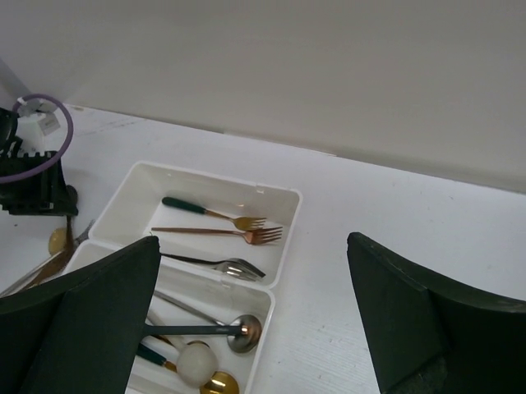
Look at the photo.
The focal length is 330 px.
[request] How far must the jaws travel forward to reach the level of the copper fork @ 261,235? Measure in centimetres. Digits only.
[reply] 19.6
